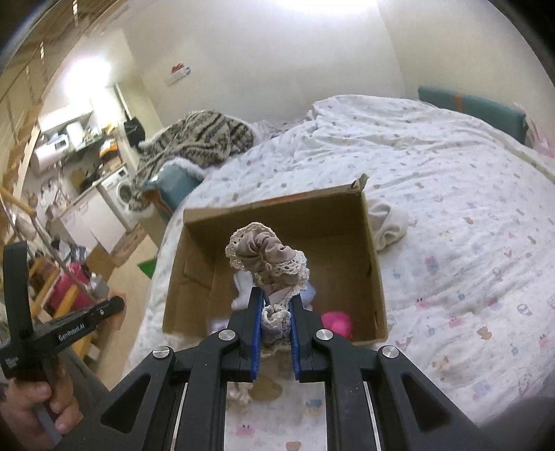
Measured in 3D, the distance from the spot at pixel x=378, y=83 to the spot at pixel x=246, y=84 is 1.05 m.
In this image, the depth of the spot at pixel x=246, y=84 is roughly 1.34 m.
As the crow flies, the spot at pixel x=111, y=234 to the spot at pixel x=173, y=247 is 2.52 m.
